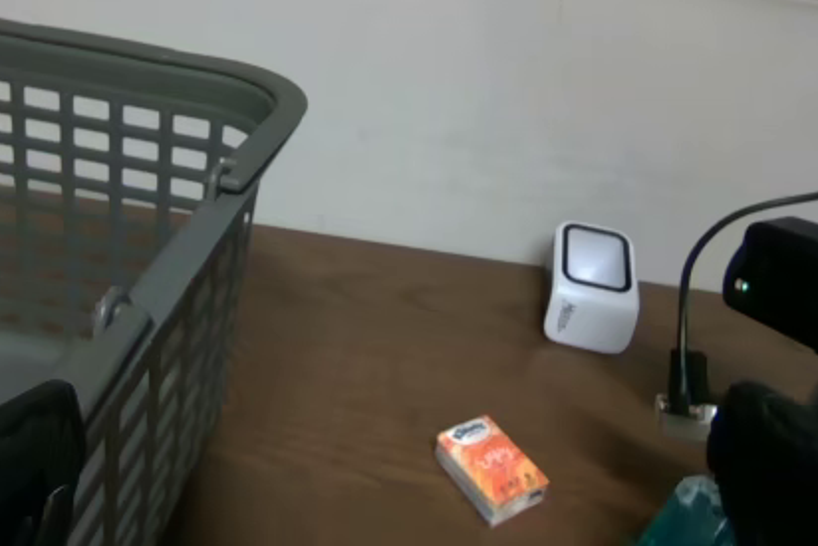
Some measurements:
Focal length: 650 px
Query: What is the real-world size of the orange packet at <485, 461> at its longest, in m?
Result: 0.077 m
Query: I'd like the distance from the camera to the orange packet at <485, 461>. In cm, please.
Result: 48.8 cm
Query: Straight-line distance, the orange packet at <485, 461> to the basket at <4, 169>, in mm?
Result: 410 mm
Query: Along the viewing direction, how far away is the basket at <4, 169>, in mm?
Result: 450 mm
